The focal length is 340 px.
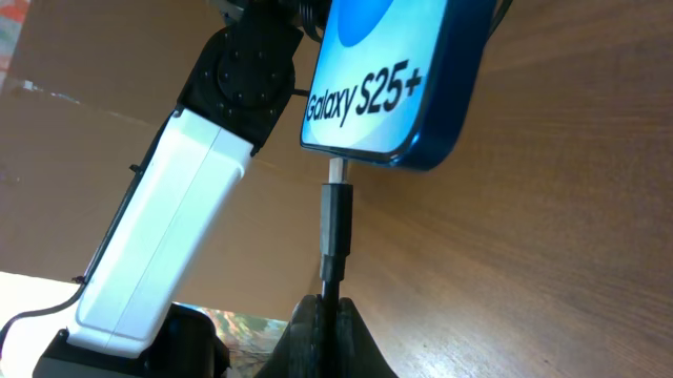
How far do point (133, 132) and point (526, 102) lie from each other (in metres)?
0.701

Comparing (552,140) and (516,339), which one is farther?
(552,140)

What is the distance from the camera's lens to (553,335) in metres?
0.335

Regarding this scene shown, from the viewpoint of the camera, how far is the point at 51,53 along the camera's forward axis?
0.618m

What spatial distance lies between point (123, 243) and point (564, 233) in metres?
0.402

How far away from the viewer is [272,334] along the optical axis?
238.4 centimetres

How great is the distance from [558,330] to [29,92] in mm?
884

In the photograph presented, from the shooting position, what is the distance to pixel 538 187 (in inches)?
15.61

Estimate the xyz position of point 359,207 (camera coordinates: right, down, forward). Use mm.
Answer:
(61, 45, 803)

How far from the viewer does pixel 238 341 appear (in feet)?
7.580

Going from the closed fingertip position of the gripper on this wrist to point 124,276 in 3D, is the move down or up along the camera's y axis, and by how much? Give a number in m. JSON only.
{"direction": "down", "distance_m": 0.025}

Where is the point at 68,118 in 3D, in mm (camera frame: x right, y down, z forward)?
(-504, -134, 644)

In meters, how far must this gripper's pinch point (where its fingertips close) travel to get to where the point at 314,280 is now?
0.859

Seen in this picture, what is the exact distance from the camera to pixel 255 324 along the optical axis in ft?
7.724

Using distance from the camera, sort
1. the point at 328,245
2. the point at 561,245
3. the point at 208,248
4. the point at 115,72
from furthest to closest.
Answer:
the point at 208,248 → the point at 115,72 → the point at 561,245 → the point at 328,245

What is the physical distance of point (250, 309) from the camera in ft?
2.903

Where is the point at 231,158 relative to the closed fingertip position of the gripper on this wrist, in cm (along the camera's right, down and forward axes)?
(-6.6, -5.4, 12.8)

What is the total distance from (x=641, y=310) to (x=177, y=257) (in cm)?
37.0

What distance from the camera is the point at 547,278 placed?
357mm

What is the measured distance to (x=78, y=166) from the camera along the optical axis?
2.178 ft

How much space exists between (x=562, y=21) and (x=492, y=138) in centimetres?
16.5

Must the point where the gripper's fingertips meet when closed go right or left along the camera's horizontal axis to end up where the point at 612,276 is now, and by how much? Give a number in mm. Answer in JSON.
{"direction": "right", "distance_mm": 252}

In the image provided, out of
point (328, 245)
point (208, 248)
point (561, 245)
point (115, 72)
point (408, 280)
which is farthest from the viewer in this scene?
point (208, 248)

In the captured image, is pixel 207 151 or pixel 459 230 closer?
pixel 207 151

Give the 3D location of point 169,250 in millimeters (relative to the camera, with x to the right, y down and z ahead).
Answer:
(-112, 43, 232)

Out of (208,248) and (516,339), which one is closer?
(516,339)

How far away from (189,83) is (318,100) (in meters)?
0.135
